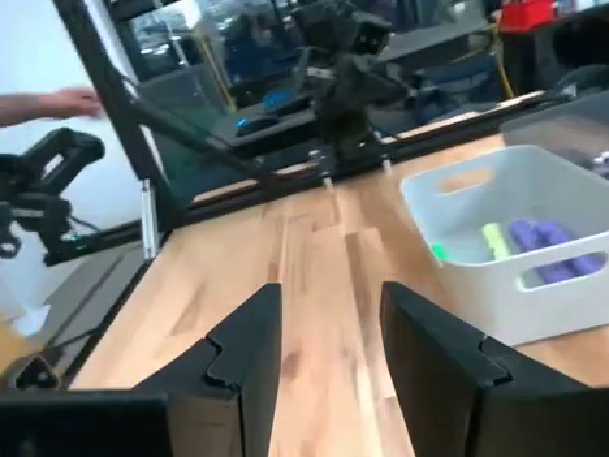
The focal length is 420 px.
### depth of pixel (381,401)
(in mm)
305 millimetres

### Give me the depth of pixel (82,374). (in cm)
45.4 centimetres

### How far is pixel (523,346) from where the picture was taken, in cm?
31.0 centimetres

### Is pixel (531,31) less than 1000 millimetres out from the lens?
No

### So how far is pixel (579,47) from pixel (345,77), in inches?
104.8 inches

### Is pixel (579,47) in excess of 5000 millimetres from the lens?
No

